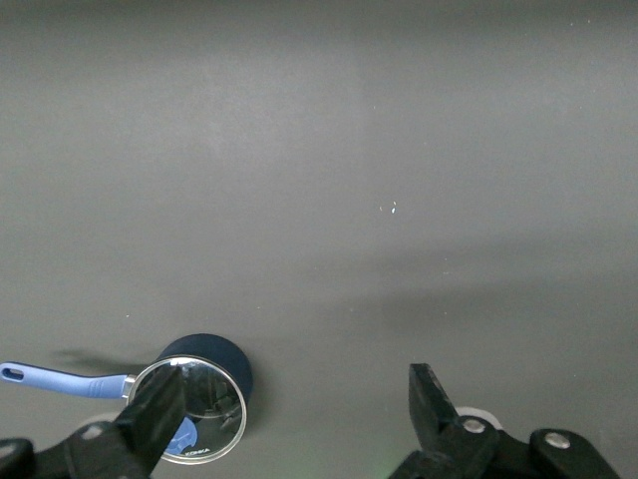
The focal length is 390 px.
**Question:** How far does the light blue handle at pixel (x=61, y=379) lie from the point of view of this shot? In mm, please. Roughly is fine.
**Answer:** approx. 549 mm

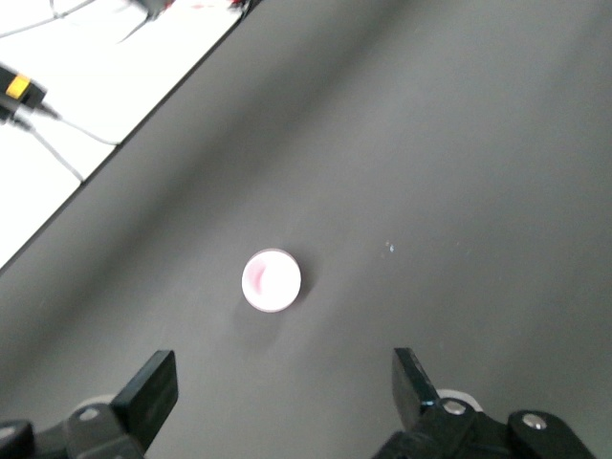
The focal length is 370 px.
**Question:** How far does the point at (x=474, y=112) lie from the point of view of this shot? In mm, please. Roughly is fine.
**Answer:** approx. 638 mm

